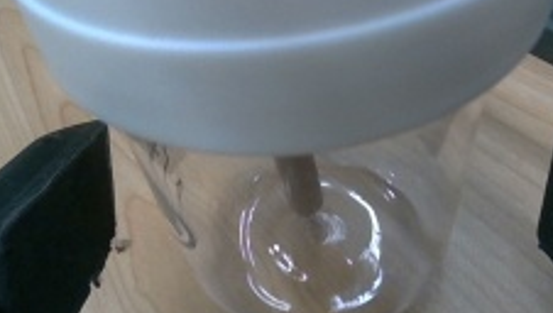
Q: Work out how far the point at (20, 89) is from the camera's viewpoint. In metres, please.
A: 0.214 metres
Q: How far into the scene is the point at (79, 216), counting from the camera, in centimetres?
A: 8.0 centimetres
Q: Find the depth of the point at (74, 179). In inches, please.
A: 3.1 inches
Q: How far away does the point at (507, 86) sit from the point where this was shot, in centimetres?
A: 18.4 centimetres
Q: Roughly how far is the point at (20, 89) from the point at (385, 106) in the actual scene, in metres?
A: 0.194 metres
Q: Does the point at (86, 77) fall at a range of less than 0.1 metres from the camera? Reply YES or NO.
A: YES
